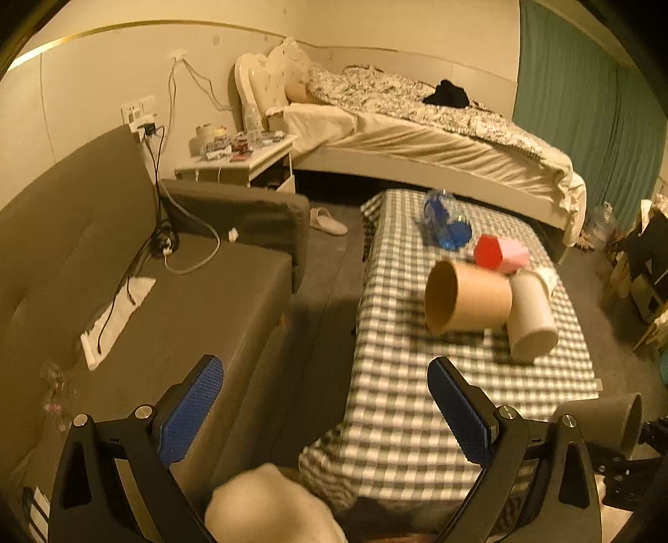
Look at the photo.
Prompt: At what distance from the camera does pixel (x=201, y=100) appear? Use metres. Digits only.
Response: 0.855

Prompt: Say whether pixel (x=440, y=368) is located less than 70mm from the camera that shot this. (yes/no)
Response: no

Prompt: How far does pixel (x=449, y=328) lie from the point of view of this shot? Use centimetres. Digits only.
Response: 25.3

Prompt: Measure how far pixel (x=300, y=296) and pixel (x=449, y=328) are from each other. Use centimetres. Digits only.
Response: 78.6

